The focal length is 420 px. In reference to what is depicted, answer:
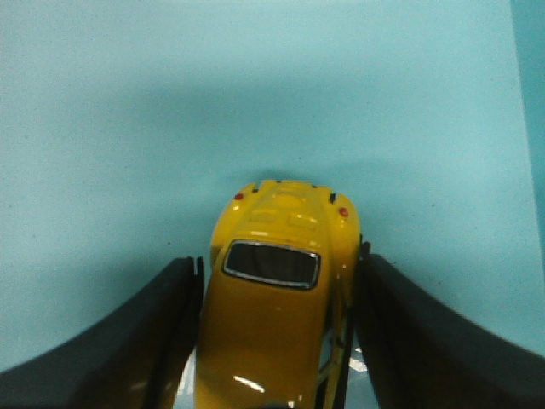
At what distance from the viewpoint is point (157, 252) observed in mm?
170

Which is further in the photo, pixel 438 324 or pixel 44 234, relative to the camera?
pixel 44 234

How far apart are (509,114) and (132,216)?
164 millimetres

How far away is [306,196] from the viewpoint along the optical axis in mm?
127

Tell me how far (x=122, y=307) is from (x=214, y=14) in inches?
5.52

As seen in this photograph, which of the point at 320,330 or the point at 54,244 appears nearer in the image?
the point at 320,330

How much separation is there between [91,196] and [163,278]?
87mm

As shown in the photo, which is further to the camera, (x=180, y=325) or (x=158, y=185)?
(x=158, y=185)

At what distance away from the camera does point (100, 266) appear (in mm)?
169

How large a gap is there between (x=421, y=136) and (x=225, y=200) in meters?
0.087

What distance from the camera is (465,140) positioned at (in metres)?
0.178

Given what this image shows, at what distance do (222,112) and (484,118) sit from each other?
0.365 ft

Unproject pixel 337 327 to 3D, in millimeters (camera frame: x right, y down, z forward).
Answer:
(18, 40, 117)

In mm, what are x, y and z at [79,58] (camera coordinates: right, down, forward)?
(-83, -55, 182)

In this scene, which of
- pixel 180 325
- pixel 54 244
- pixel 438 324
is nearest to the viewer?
pixel 438 324

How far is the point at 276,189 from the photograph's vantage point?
129mm

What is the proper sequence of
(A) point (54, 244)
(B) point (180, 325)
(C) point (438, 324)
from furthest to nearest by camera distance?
(A) point (54, 244)
(B) point (180, 325)
(C) point (438, 324)

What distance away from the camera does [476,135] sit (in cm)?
17.8

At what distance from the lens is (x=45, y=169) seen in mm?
174

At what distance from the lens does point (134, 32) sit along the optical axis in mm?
184

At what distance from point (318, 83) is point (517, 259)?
10.9 centimetres

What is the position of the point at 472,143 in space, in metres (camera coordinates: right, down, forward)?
(0.084, -0.018, 0.177)

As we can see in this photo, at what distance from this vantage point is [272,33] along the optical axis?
184mm
